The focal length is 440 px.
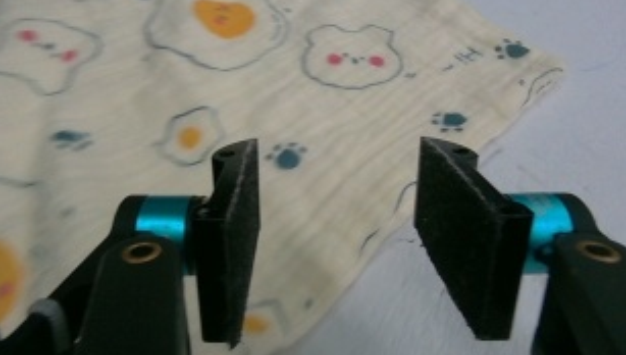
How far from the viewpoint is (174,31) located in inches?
9.38

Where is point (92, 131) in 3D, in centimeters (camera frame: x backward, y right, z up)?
(-19.5, -10.0, 2.1)

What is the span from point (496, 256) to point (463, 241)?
0.035 ft

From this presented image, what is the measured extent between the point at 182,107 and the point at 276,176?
6.1 centimetres

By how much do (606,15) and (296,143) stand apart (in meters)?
0.204

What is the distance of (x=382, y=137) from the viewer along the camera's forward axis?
0.652 feet

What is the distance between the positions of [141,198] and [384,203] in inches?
4.52

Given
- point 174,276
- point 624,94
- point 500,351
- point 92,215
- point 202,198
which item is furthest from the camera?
point 624,94

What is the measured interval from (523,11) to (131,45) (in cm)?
22.3

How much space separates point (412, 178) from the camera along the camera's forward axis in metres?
0.187

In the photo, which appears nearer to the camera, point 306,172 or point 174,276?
point 174,276

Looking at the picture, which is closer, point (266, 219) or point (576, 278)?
point (576, 278)

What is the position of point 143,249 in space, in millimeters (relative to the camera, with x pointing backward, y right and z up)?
(-69, -27, -11)

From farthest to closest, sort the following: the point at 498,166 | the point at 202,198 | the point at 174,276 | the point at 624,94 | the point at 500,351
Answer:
the point at 624,94, the point at 498,166, the point at 500,351, the point at 202,198, the point at 174,276

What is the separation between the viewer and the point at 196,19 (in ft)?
0.805

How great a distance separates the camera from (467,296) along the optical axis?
83 mm

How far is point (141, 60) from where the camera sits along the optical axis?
0.736ft

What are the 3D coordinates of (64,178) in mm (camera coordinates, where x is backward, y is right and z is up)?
(-181, -104, 0)

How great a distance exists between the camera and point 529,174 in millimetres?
189

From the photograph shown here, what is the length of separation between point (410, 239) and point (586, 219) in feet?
0.308

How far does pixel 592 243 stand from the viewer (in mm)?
71

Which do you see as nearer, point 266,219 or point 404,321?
point 404,321

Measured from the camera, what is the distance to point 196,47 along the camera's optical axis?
9.10 inches
